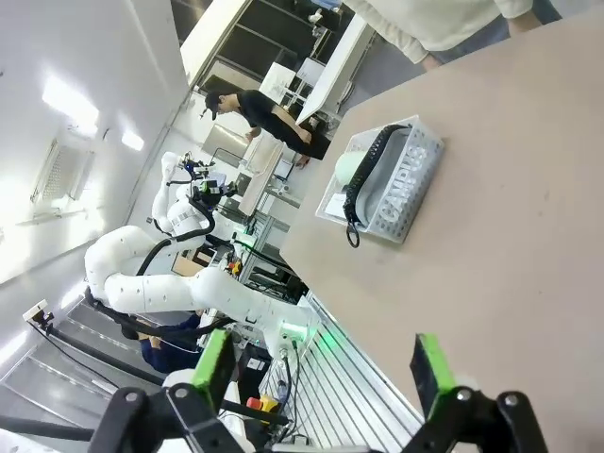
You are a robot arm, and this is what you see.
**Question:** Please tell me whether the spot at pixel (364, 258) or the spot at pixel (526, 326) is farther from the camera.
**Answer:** the spot at pixel (364, 258)

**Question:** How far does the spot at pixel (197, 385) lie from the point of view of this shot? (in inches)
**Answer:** 3.8 in

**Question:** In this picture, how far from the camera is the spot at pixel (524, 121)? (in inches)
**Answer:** 15.0 in

